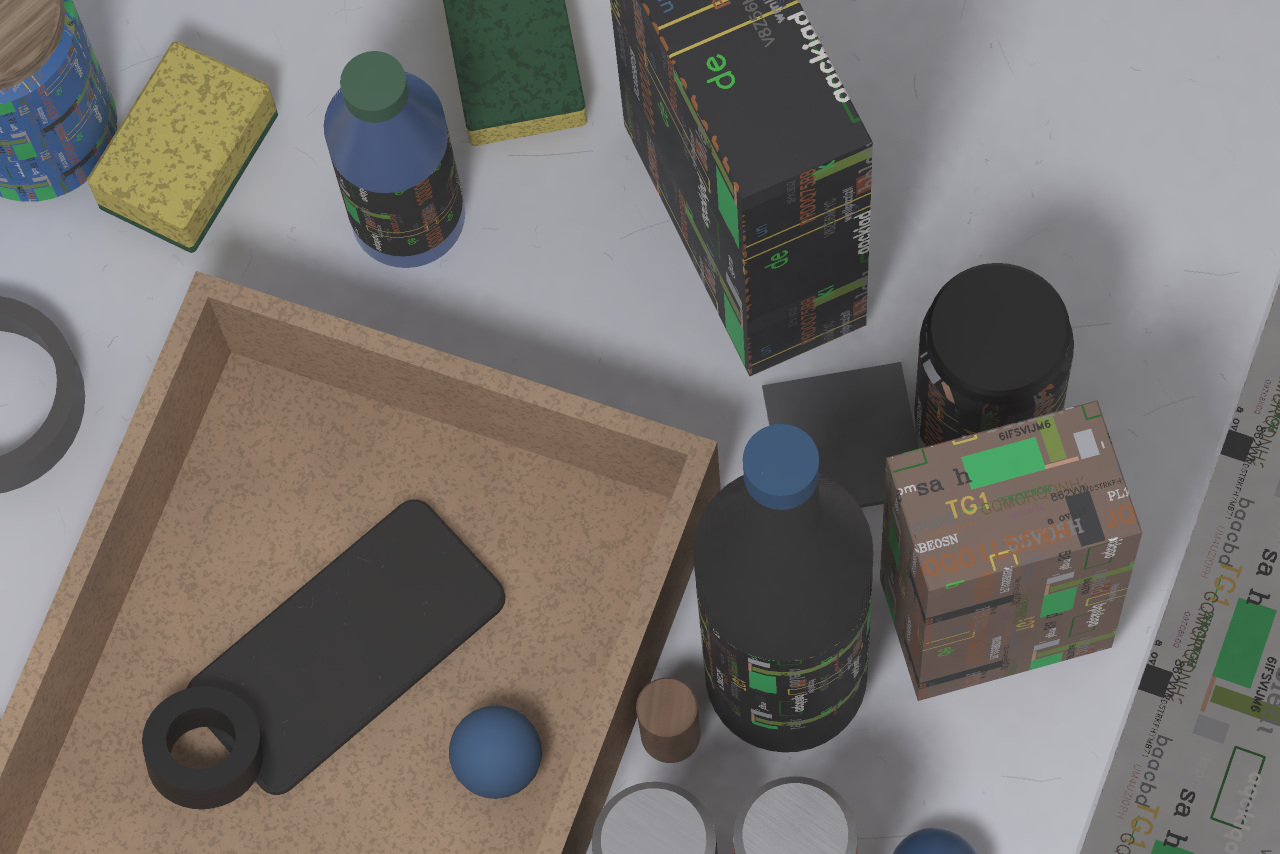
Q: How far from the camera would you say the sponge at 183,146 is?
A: 1.80 m
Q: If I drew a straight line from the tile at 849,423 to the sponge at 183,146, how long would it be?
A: 0.35 m
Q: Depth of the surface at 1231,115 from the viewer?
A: 1.82 m
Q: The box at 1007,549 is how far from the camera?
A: 1.56 m
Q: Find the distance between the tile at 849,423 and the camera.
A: 1.76 m
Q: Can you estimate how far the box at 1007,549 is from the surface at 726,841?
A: 0.23 m
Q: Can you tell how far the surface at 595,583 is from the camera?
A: 1.74 m
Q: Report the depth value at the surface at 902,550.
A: 1.62 m
